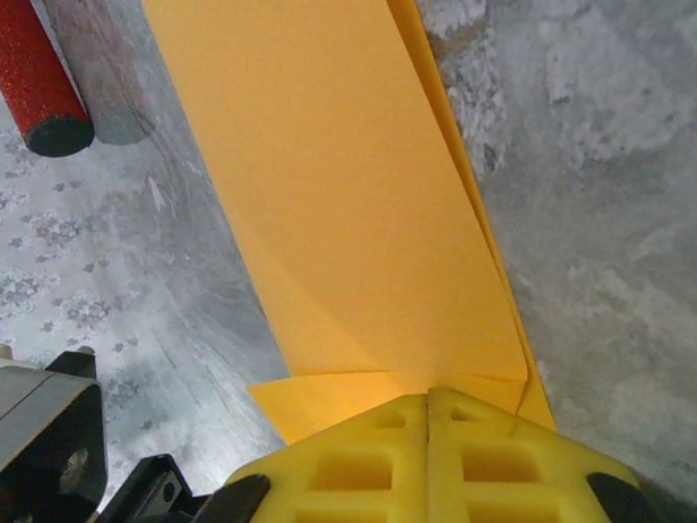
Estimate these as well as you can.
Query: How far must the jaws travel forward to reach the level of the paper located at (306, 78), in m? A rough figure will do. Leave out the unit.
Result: 0.03
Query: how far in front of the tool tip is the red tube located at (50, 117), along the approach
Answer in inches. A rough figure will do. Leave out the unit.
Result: 10
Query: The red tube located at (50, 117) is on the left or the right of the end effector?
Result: left
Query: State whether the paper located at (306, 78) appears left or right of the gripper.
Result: left
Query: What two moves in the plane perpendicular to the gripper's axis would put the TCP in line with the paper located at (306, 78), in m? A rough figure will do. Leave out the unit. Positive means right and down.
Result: -0.02, -0.06
